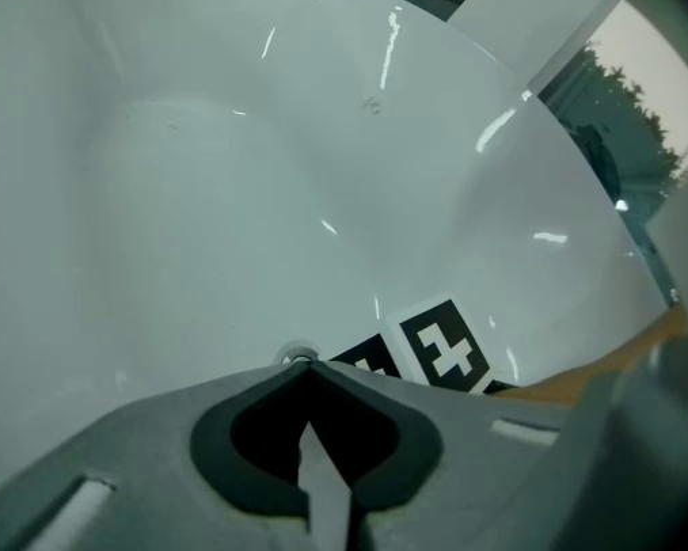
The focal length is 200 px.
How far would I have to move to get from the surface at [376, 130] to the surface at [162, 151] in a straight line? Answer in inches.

16.4 in

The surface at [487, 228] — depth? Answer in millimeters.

282 mm

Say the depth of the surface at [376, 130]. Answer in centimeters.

32.4 cm

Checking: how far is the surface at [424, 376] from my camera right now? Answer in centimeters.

9.3 cm

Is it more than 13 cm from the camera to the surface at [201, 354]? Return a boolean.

True

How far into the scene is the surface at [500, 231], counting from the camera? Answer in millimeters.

273 mm

